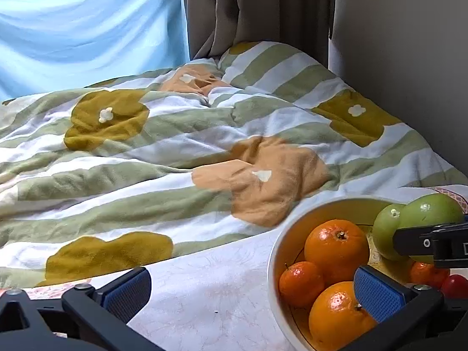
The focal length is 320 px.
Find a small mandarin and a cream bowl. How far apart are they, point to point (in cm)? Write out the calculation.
Small mandarin: at (299, 282), depth ≈ 24.4 cm
Cream bowl: at (278, 255), depth ≈ 27.0 cm
Offset in the image plane ≈ 2.3 cm
Depth offset = 27.0 - 24.4 = 2.6 cm
Total distance = √(offset in the image plane² + depth offset²) = √(2.3² + 2.6²) = 3.5 cm
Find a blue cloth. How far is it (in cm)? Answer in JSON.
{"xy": [58, 17], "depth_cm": 97.1}
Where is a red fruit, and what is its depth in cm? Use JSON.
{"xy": [457, 287], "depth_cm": 22.4}
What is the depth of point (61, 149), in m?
0.733
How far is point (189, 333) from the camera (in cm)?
24.9
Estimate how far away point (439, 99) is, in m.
0.856
